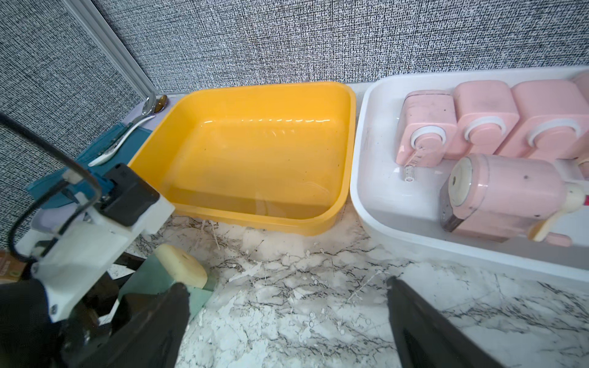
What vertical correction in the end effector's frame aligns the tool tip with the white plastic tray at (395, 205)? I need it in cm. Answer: down by 6.7 cm
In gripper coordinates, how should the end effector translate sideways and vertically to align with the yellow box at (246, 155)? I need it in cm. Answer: left by 8.3 cm, down by 5.6 cm
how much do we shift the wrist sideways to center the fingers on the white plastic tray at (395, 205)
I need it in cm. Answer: right by 14.6 cm
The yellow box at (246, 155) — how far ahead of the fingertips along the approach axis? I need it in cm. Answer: 32.0 cm
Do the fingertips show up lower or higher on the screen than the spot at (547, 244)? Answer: lower
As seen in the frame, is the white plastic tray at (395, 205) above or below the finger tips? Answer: above
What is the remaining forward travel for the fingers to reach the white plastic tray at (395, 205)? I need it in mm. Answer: 174 mm
